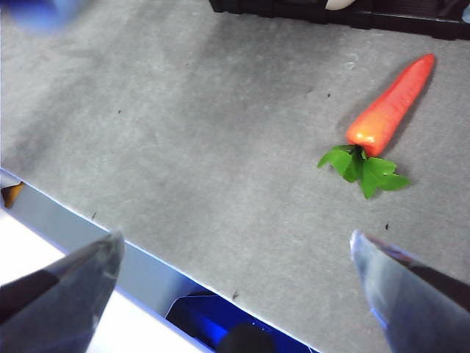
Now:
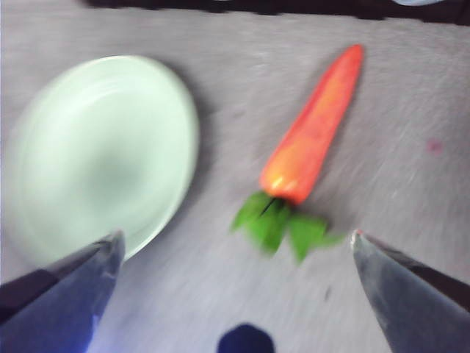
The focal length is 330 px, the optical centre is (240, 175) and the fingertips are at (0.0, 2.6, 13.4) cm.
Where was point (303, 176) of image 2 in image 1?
[381, 134]
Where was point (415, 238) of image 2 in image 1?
[463, 193]
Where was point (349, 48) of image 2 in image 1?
[425, 55]
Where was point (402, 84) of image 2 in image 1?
[464, 86]
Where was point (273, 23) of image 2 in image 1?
[364, 34]
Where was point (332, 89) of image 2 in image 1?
[410, 78]
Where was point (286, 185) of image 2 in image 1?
[367, 137]
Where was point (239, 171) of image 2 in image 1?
[325, 134]
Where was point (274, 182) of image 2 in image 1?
[358, 134]
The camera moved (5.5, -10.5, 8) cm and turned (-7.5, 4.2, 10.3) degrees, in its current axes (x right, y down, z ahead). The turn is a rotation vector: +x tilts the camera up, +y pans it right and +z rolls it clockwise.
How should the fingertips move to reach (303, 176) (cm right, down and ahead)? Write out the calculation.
In image 1: (381, 134)
Lens distortion: small
Corrected for the turn = (381, 134) rotated by (7.5, -4.2, -10.3) degrees = (344, 68)
Parallax in y = 68 − 176 = -108 px
Pixels from centre = 68 − 175 = -107 px
Depth = (focal length × move down − pixels from centre × move ahead) ÷ parallax = (330 × (-10.5) − (-107) × 8) ÷ (-108) = (-3465 − (-856)) ÷ (-108) = -2609 ÷ (-108) = 24.2 cm
Right of the camera = (x − centre x) × depth ÷ focal length = (303 − 240) × 24.2 ÷ 330 = 4.6 cm
Down from the camera = (y − centre y) × depth ÷ focal length = (176 − 175) × 24.2 ÷ 330 = 0.1 cm
Offset = (right, down, depth) − fingertips = (4.6, 0.1, 24.2) − (0.0, 2.6, 13.4) = (4.6, -2.5, 10.8) cm
Would the fingertips close on that exact spot? no
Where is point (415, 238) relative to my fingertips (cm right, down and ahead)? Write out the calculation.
In image 1: (463, 193)
Lens distortion: small
Corrected for the turn = (463, 193) rotated by (7.5, -4.2, -10.3) degrees = (427, 113)
Parallax in y = 113 − 238 = -125 px
Pixels from centre = 113 − 175 = -62 px
Depth = (focal length × move down − pixels from centre × move ahead) ÷ parallax = (330 × (-10.5) − (-62) × 8) ÷ (-125) = (-3465 − (-496)) ÷ (-125) = -2969 ÷ (-125) = 23.8 cm
Right of the camera ≈ 12.5 cm
Down from the camera ≈ 4.5 cm
Offset = (right, down, depth) − fingertips = (12.5, 4.5, 23.8) − (0.0, 2.6, 13.4) = (12.5, 1.9, 10.4) cm
Would the fingertips close on that exact spot? no
